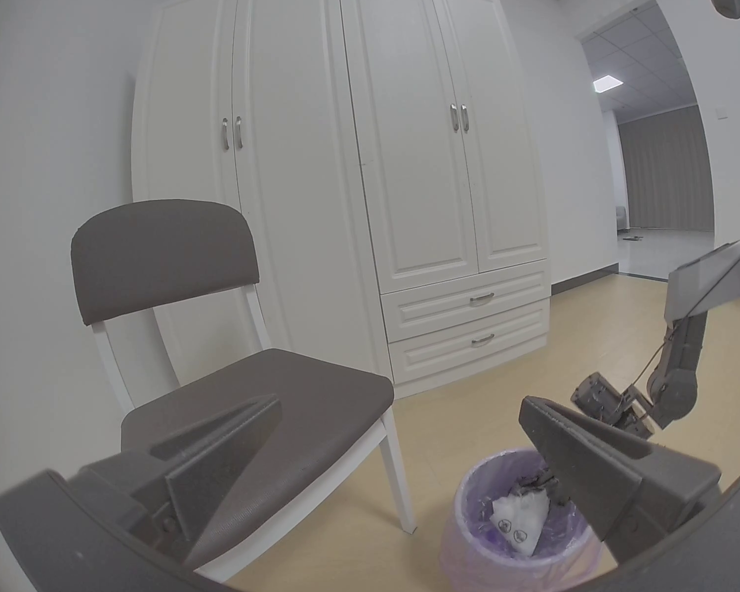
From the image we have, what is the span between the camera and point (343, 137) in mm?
742

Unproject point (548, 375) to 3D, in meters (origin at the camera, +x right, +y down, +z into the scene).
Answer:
(0.724, 0.343, 0.887)

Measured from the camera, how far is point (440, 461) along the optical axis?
2.180 ft

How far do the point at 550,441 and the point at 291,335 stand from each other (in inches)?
33.77

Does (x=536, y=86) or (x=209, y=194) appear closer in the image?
(x=209, y=194)

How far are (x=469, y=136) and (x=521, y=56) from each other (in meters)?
1.521

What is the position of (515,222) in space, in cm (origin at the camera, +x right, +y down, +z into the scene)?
(59.3, -29.7, 91.6)

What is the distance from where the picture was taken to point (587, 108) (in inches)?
56.31

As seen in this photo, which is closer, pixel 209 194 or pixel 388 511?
pixel 388 511

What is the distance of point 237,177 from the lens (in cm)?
71.5

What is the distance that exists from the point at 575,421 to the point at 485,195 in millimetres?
984

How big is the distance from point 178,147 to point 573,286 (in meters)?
2.606

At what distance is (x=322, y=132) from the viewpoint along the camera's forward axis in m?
0.727

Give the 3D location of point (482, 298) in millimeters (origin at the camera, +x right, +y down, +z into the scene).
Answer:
(441, 16, 951)

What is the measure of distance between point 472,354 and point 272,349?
78.7cm

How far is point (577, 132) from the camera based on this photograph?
146.0cm

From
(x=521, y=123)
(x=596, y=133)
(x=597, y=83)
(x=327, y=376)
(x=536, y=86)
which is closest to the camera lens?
(x=327, y=376)

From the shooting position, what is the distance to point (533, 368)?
96.4cm

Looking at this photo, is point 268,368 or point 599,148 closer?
point 268,368

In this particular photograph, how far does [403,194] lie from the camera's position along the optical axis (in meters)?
0.819

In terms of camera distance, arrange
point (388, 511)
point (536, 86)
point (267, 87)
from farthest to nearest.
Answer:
point (536, 86) > point (267, 87) > point (388, 511)

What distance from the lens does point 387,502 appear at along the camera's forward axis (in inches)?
22.33

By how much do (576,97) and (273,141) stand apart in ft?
8.228
